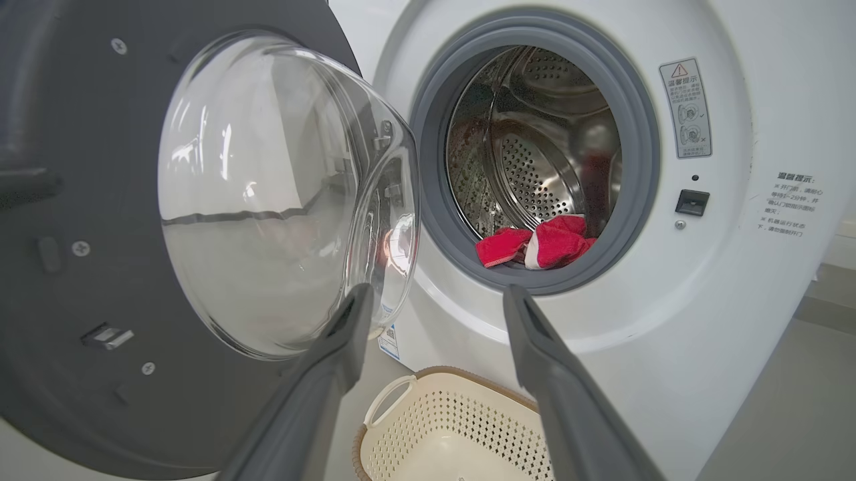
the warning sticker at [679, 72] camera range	26.0 centimetres
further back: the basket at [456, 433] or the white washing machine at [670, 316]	The basket
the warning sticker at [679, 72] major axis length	8.0 centimetres
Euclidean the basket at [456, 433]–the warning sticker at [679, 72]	59.7 centimetres
